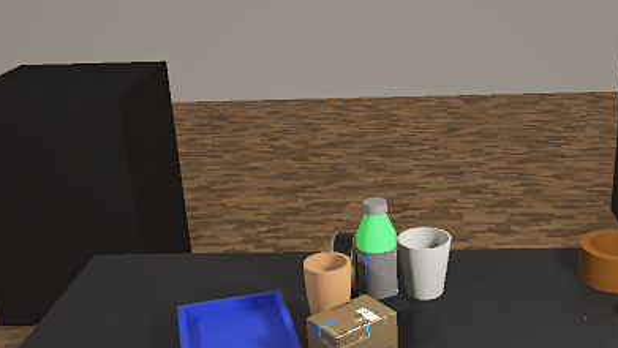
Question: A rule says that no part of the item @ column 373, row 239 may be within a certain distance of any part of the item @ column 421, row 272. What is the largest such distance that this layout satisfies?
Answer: 1 centimeter.

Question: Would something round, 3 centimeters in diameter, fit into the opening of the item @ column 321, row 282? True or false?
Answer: True.

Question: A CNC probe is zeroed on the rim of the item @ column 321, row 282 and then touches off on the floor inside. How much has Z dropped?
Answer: 8 centimeters.

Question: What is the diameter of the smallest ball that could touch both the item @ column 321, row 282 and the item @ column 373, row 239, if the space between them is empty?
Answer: 3 centimeters.

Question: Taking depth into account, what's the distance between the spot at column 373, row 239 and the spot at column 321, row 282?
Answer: 9 centimeters.

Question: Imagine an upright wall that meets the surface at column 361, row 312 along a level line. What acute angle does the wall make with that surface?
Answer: 90°.

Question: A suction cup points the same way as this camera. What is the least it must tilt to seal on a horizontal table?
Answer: 70°.

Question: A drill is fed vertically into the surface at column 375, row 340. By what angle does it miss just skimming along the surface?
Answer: 0°.

